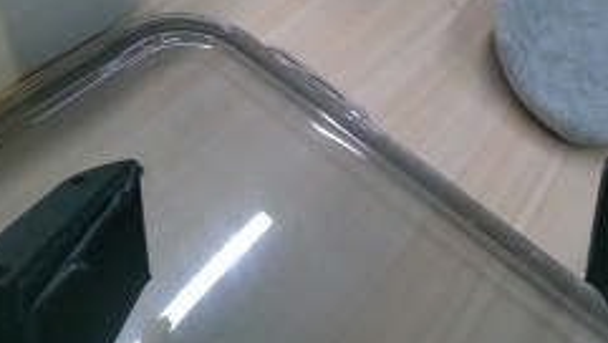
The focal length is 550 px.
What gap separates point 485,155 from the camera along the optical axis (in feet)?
0.587

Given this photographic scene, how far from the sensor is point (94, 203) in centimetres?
8.0

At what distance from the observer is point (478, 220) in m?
0.163

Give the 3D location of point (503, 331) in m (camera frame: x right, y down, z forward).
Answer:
(0.054, 0.043, 0.147)

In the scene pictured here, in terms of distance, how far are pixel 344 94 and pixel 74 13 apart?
85mm

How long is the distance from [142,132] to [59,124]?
0.023 metres

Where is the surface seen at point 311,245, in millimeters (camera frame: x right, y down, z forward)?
(2, 20, 151)

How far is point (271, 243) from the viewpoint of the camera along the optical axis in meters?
0.149

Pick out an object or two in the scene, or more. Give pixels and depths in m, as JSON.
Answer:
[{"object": "flat grey sock", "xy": [601, 26], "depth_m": 0.216}]

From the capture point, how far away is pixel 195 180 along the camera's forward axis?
0.154 metres

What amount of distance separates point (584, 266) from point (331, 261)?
7.8 centimetres

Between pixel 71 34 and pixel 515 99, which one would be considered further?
pixel 515 99

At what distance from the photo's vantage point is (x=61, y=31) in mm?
156

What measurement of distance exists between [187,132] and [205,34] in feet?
0.130

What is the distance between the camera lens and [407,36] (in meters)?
0.201

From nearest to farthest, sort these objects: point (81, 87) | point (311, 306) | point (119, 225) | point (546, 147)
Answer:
point (119, 225) < point (311, 306) < point (81, 87) < point (546, 147)

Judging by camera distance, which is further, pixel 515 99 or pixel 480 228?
pixel 515 99

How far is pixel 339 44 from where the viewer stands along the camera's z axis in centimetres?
19.3
